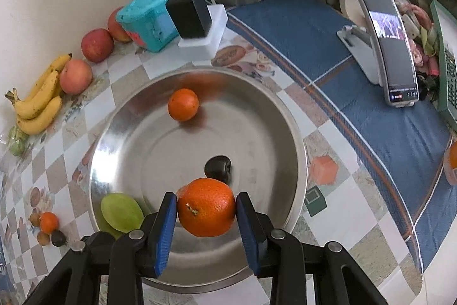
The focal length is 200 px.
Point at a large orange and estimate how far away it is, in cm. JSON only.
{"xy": [206, 207], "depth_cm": 11.2}
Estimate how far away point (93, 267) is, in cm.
6.1
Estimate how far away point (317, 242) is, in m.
0.14
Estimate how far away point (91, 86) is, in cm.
32.1
